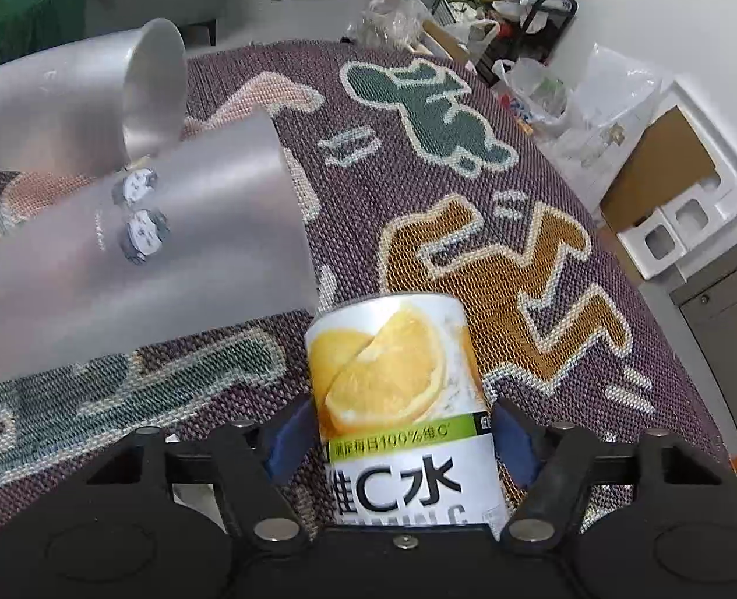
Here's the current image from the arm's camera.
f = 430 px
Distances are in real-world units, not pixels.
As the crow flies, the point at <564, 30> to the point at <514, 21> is 22.4 centimetres.
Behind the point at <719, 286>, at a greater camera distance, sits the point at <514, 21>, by 17.3 centimetres.
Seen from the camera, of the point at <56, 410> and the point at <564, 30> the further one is the point at <564, 30>.
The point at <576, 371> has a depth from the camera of 22.1 centimetres.
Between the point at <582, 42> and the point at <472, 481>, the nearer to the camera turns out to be the point at <472, 481>.
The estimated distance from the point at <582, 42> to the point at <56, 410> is 176.3 centimetres.
